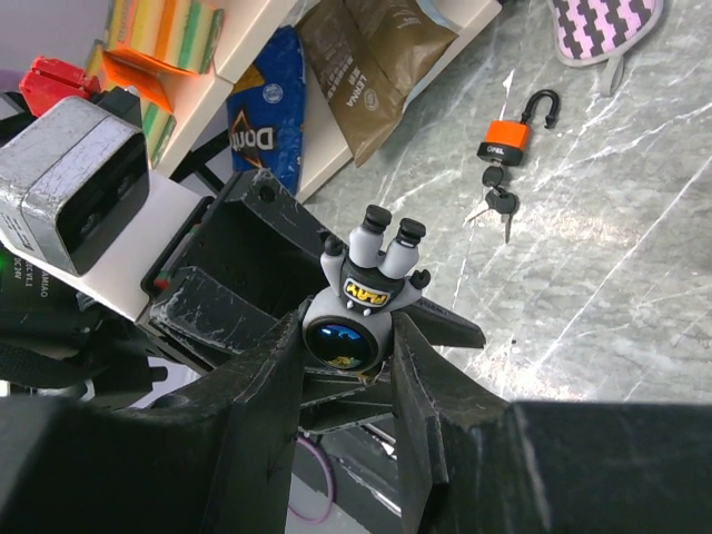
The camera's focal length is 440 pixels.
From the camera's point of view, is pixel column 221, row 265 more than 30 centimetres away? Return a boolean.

false

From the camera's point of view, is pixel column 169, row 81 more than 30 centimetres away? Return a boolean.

true

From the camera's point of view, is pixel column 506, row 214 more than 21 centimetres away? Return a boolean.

true

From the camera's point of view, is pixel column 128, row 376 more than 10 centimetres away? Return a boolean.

true

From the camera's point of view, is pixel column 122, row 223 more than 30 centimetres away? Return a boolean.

false

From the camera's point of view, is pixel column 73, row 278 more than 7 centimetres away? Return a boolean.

true

